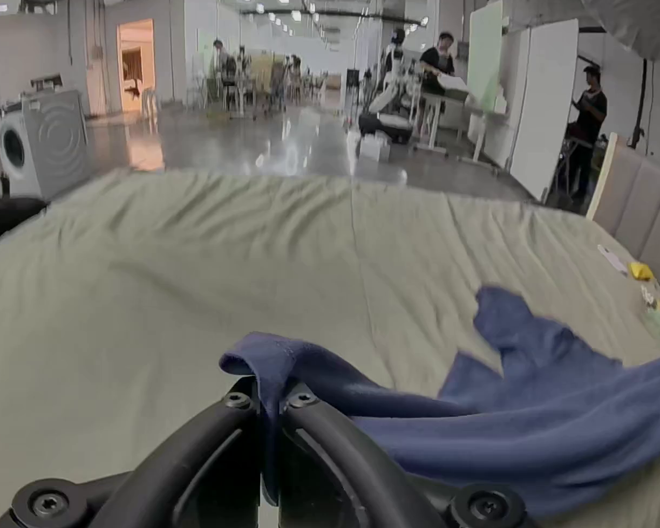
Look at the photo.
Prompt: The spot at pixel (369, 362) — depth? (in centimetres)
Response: 39.6 centimetres

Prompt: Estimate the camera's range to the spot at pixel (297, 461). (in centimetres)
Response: 7.7 centimetres

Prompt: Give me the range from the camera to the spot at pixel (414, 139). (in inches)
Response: 156.0 inches

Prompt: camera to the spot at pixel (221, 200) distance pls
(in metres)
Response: 0.749 metres

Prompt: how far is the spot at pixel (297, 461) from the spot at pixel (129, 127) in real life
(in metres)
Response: 5.782 metres

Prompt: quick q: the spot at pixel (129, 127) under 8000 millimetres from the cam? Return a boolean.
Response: true

